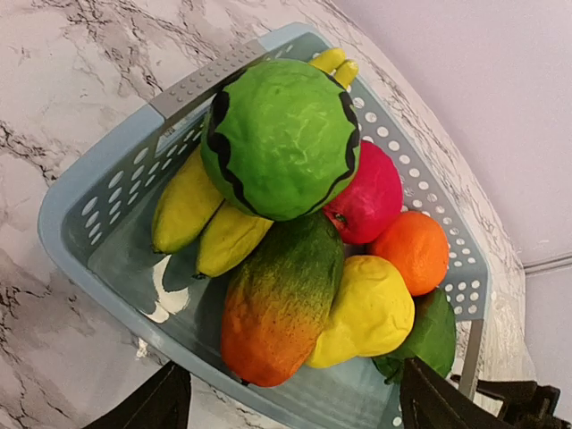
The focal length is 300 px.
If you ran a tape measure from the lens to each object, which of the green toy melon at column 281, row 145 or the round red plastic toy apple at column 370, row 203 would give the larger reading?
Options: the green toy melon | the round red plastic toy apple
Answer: the round red plastic toy apple
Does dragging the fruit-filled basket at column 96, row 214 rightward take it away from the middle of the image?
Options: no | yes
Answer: no
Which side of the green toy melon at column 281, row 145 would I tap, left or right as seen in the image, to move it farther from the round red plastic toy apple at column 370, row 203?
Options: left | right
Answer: right
